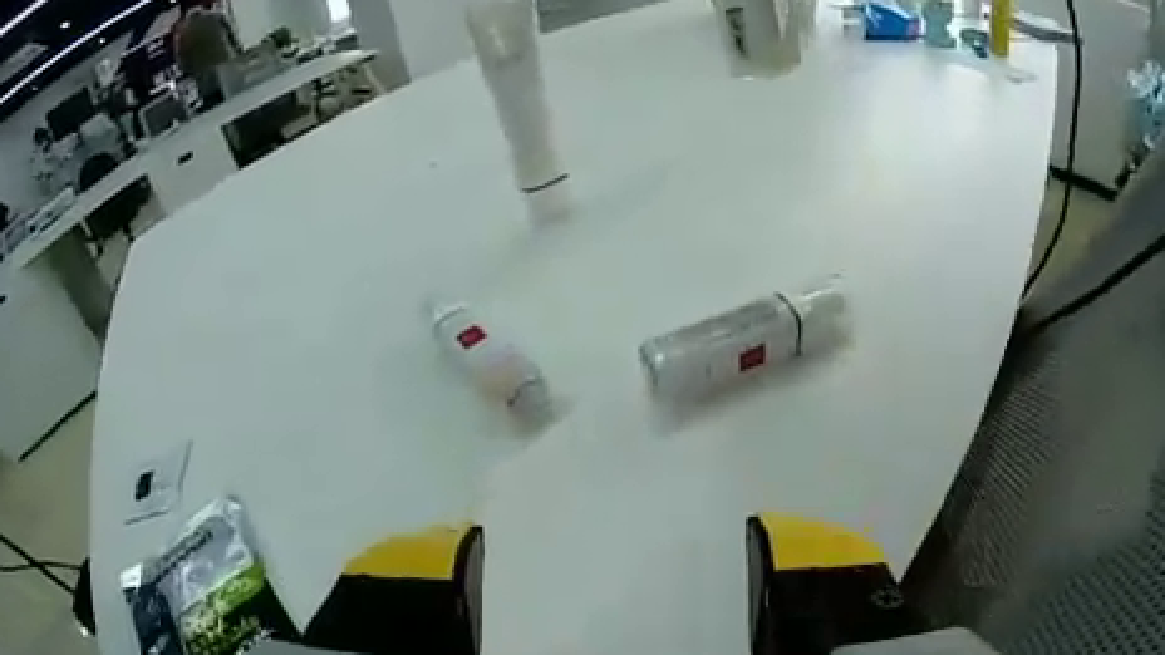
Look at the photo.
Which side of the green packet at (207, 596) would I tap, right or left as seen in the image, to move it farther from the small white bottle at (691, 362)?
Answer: right
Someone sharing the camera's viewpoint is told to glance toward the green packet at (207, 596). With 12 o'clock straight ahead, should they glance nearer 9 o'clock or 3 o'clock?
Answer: 9 o'clock
